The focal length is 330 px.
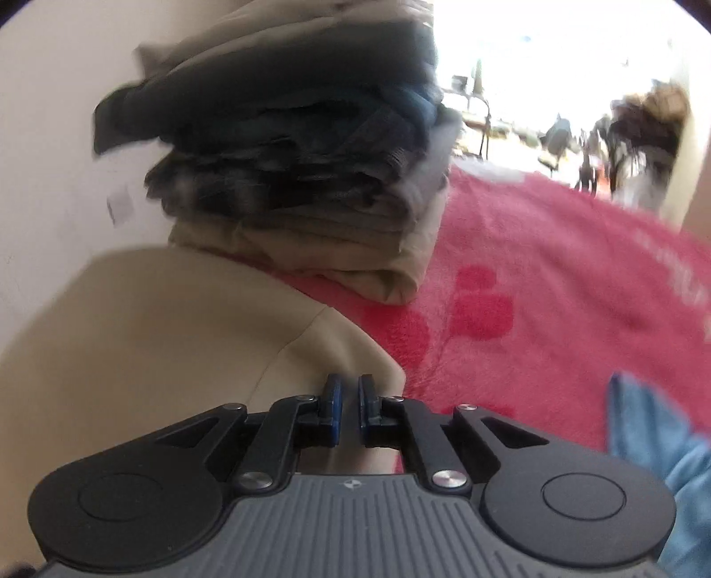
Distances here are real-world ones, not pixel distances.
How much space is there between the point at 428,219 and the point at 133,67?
99.1 cm

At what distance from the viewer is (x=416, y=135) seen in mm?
157

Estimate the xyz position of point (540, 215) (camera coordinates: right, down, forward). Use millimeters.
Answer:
(201, -99, 313)

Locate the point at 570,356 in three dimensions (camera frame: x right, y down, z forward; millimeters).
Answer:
(143, 33, 187)

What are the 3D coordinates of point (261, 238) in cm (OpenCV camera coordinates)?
(-6.3, -4.6, 21.8)

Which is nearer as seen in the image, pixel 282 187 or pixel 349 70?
pixel 349 70

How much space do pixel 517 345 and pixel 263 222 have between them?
0.184 meters

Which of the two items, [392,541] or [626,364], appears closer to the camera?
[392,541]

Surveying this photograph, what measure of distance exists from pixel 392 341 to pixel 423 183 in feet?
0.334

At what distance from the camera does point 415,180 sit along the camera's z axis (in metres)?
0.190

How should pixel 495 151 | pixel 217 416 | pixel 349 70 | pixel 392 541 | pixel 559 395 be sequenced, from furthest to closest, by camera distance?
pixel 495 151 > pixel 559 395 > pixel 349 70 > pixel 217 416 > pixel 392 541

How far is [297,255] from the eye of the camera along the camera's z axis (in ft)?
0.721

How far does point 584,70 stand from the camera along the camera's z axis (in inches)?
62.59

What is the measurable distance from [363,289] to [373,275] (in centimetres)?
1.1

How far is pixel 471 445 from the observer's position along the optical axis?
0.075m

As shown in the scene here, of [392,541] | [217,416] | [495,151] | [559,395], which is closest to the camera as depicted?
[392,541]

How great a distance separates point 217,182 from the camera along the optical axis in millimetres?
198

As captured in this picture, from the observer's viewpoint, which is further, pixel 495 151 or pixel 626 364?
pixel 495 151

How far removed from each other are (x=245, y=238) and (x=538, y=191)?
347 millimetres

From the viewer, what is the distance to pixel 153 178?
0.237 metres

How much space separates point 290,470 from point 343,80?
16.5cm

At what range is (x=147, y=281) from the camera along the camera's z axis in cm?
14.9

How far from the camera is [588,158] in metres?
1.480
